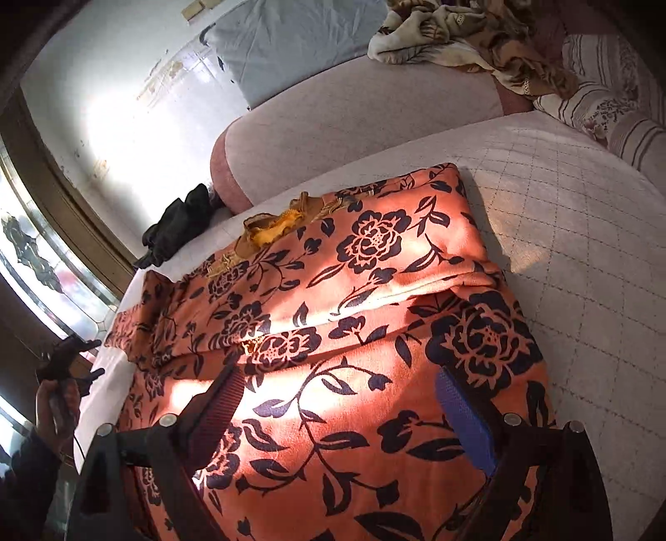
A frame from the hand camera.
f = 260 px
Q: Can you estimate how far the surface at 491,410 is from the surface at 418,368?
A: Around 6.9 cm, point to point.
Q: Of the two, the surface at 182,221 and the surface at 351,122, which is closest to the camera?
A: I'd say the surface at 351,122.
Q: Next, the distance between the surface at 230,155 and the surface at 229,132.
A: I get 7.9 cm.
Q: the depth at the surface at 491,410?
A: Roughly 7.1 cm.
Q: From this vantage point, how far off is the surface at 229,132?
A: About 51.1 cm from the camera.
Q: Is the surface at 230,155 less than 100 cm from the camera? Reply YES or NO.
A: YES
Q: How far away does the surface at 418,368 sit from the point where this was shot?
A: The surface at 418,368 sits about 14.0 cm away.
